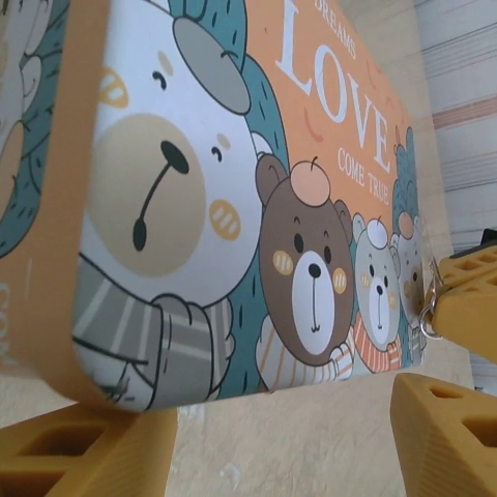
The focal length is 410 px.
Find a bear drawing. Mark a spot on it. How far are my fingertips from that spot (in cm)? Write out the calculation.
Where the fingertips would meet: pixel (285, 398), depth ≈ 9.3 cm
Bear drawing: pixel (304, 347), depth ≈ 9.9 cm
Forward = object depth - fingertip depth = 9.9 - 9.3 = 0.6 cm
Right of the fingertips ≈ 0.5 cm
Down from the fingertips ≈ -1.0 cm
Distance = √(forward² + right² + down²) = √(0.6² + 0.5² + (-1.0)²) = 1.3 cm
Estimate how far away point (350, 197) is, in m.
0.134
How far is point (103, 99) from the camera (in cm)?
6.1
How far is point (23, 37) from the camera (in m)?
0.085
